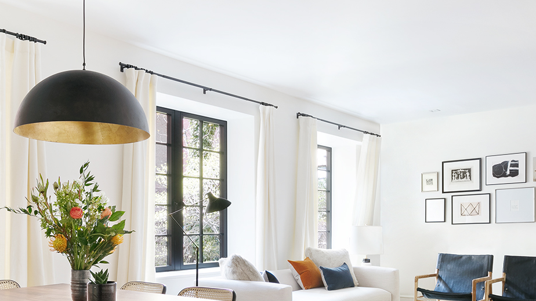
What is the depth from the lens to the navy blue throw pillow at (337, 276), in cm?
584.0
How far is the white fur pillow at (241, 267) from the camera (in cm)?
489.1
